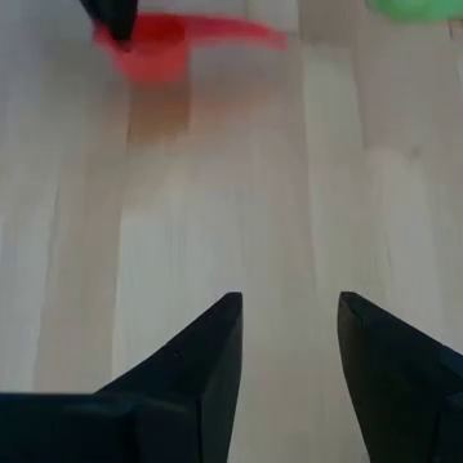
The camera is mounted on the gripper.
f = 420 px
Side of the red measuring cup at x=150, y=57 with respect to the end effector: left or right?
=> left
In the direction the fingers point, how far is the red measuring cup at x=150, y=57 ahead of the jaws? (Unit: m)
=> roughly 0.242 metres
